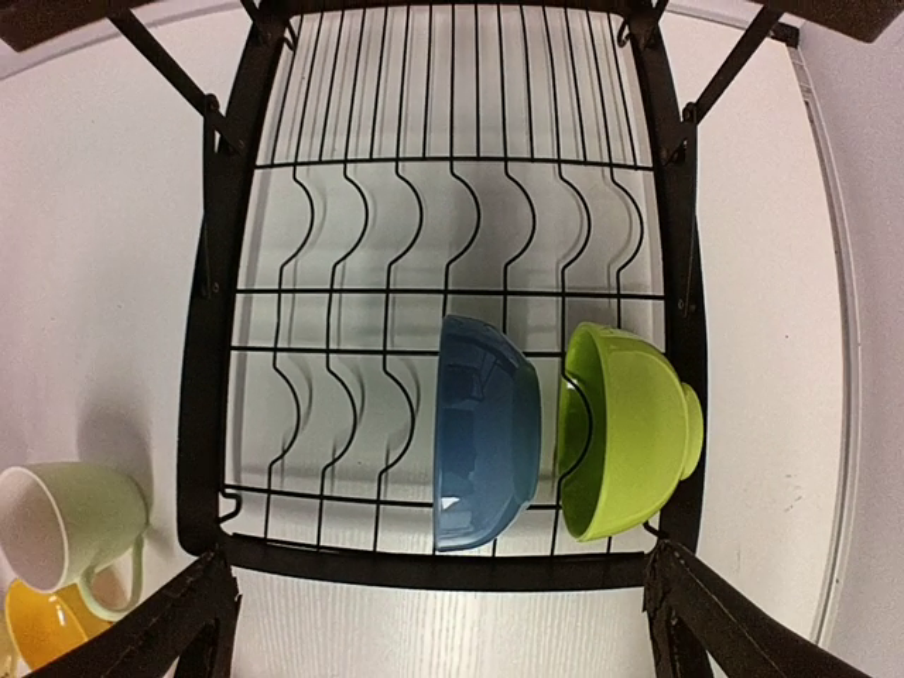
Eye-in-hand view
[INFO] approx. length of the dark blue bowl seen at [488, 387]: 9.7 centimeters
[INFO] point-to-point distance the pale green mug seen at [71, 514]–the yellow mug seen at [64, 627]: 18.8 centimeters
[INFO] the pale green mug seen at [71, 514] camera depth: 21.8 centimeters
